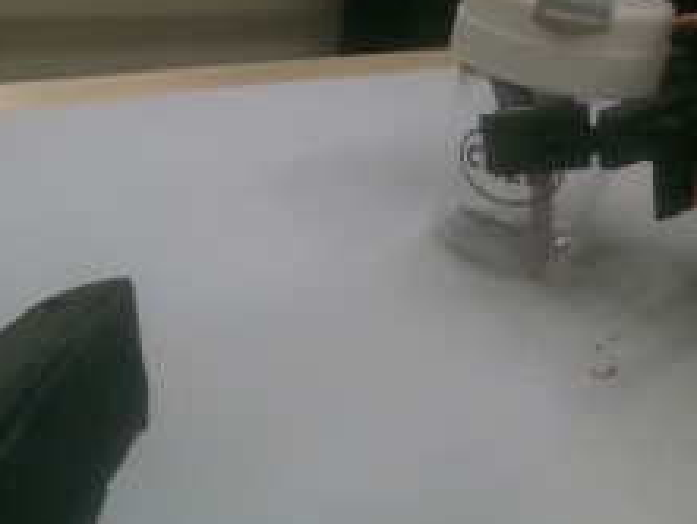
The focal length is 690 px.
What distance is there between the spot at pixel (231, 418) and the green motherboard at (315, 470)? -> I'd need a view that shows the green motherboard, and this one doesn't.
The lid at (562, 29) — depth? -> 0.230 meters
